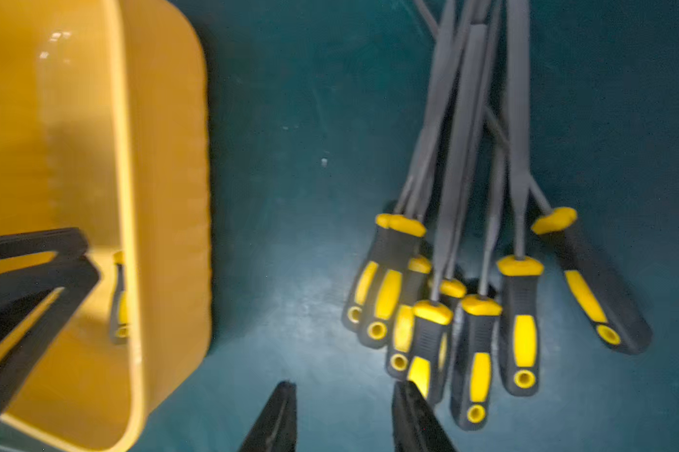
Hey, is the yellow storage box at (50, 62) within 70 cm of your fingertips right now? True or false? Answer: true
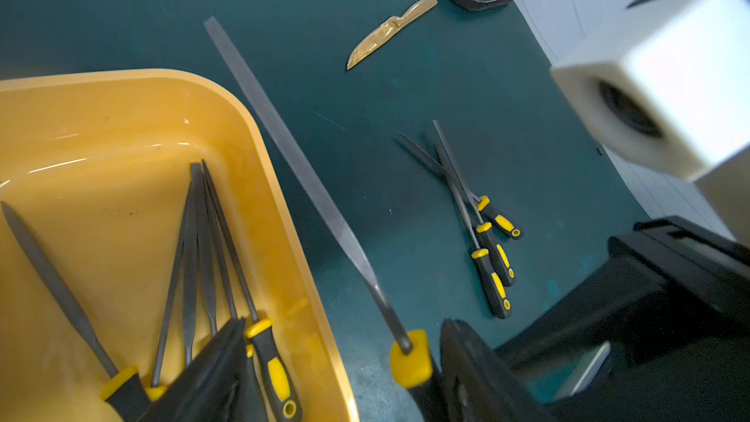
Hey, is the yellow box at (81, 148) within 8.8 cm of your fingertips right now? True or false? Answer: false
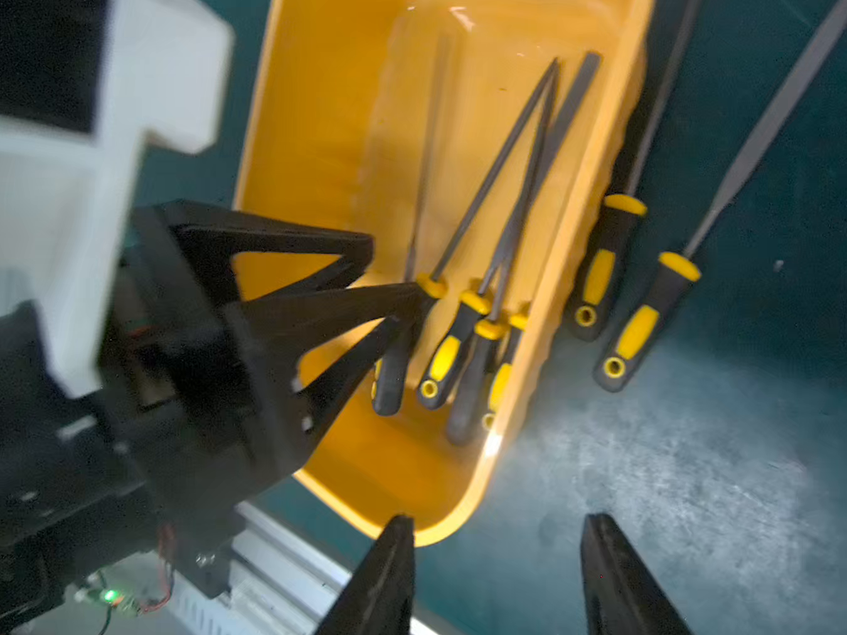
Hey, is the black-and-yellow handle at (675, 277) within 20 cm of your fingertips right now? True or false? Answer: true
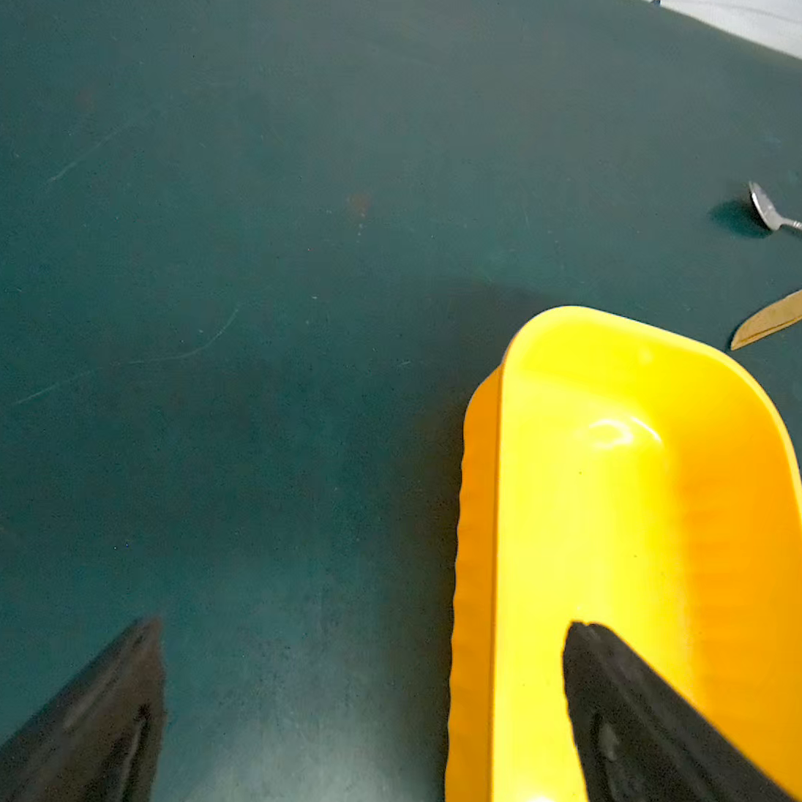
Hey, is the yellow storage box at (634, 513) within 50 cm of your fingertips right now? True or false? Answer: true
